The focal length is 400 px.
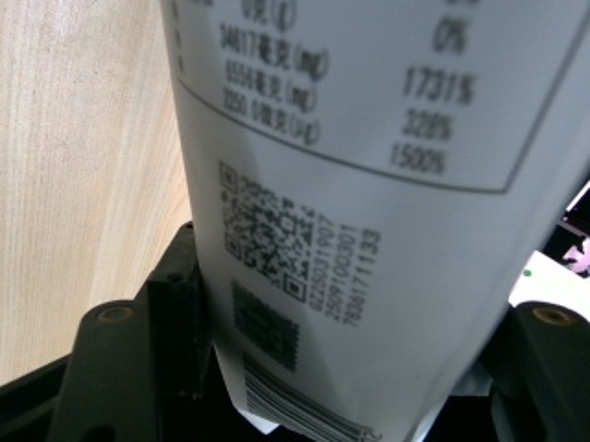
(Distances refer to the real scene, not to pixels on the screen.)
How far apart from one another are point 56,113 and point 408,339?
6.94 inches

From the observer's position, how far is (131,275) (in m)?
0.27

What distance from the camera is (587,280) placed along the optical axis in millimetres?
1857

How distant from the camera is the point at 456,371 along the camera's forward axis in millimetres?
71

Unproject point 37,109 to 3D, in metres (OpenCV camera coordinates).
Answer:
(-0.110, -0.048, 0.164)

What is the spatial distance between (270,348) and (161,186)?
0.19 m

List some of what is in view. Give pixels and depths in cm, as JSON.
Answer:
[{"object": "bottle", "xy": [343, 139], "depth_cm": 4.8}]

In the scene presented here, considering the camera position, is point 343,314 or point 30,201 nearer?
point 343,314

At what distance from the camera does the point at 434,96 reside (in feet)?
0.14

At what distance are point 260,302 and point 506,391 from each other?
0.05 m

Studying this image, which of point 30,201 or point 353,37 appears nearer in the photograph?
point 353,37

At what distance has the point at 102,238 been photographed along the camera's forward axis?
23.1 cm

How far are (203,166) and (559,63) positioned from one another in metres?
0.04

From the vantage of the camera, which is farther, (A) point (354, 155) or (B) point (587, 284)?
(B) point (587, 284)

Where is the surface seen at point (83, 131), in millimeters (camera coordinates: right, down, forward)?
(-101, -43, 186)

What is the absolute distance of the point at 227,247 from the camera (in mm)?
68

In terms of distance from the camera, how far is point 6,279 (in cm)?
19.8

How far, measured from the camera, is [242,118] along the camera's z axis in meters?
0.05
